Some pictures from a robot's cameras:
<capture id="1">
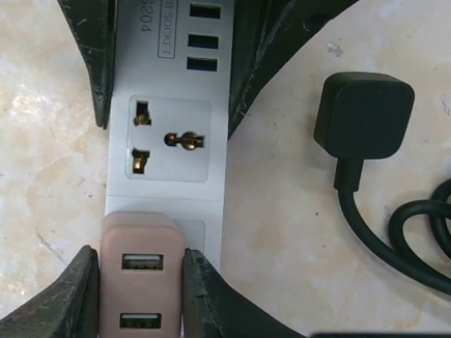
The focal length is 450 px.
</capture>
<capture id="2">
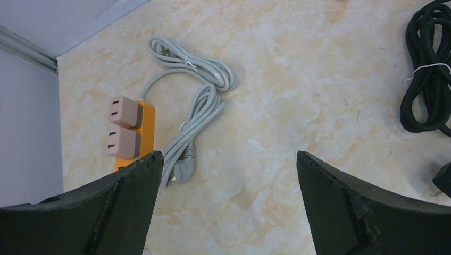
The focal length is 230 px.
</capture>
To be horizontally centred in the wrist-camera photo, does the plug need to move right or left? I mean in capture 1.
left
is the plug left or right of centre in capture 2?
left
